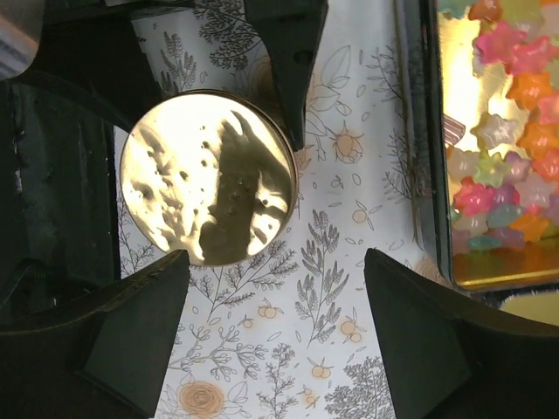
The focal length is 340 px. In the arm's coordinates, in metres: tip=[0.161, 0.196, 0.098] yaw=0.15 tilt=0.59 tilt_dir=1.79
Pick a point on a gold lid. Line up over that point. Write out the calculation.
Gold lid: at (208, 170)
Where the gripper would land: (278, 246)
Gap right in the picture ~ -0.031 m
Gap up in the picture ~ 0.036 m
Picture right, in the arm's axes = (cos(yaw), sin(yaw)) = (cos(0.15), sin(0.15)) = (0.989, 0.149)
Picture up, in the arm's axes = (-sin(yaw), cos(yaw)) = (-0.149, 0.989)
Move = gap right * picture right + gap up * picture up = -0.031 * (0.989, 0.149) + 0.036 * (-0.149, 0.989) = (-0.036, 0.031) m
Goal = tip + move = (0.161, 0.196) + (-0.036, 0.031) = (0.125, 0.227) m
Distance to move = sqrt((-0.036)**2 + 0.031**2) = 0.048 m
Lined up to begin with (within 0.02 m)? 0.048 >= 0.02, so no
